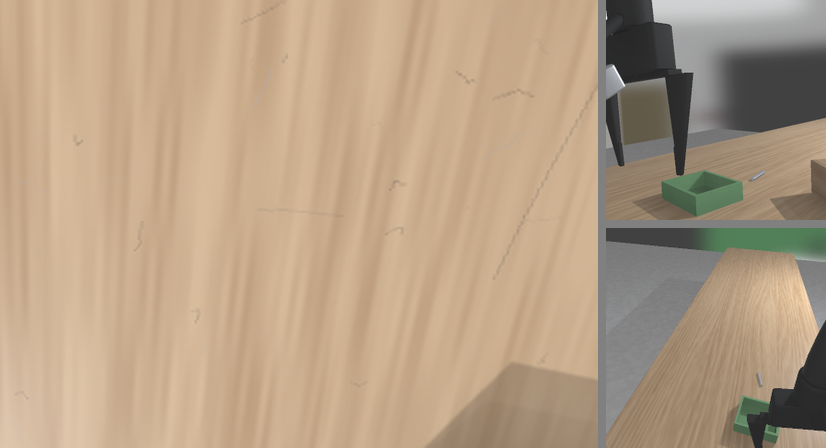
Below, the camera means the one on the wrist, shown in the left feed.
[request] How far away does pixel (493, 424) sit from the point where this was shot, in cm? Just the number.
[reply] 21.2
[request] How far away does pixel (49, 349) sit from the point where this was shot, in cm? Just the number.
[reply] 19.9
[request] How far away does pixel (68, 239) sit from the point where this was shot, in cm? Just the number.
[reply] 18.9
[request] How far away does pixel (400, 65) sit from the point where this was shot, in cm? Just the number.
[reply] 17.7
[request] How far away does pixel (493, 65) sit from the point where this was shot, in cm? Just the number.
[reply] 17.8
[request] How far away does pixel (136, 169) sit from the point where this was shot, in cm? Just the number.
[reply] 18.3
